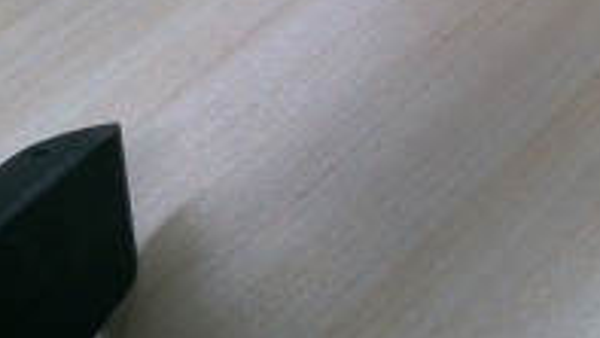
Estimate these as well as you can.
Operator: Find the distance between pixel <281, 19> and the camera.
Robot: 11.6 centimetres
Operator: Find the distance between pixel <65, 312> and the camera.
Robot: 7.5 centimetres
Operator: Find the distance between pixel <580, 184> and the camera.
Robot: 9.9 centimetres
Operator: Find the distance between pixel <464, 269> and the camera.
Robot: 9.7 centimetres
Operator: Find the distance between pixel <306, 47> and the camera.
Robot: 11.4 centimetres
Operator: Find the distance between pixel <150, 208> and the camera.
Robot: 10.7 centimetres
